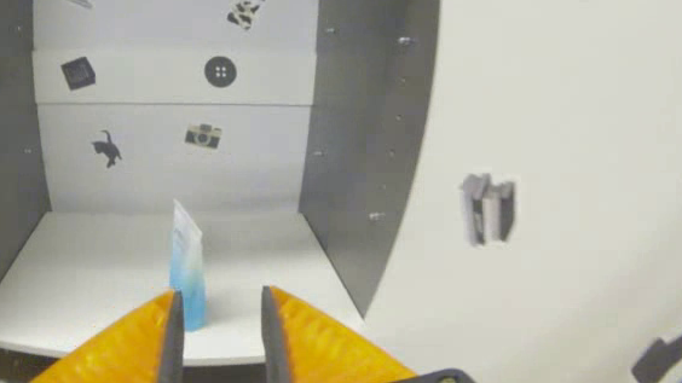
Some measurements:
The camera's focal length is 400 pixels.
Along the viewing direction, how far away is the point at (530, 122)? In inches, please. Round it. 6 in.
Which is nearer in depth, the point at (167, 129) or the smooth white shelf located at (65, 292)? The smooth white shelf located at (65, 292) is closest.
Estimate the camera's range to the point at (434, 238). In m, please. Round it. Looks like 0.23 m.
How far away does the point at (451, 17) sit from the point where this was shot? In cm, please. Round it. The depth is 20 cm.
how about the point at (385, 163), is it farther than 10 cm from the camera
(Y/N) Y
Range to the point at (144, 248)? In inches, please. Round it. Depth: 15 in.
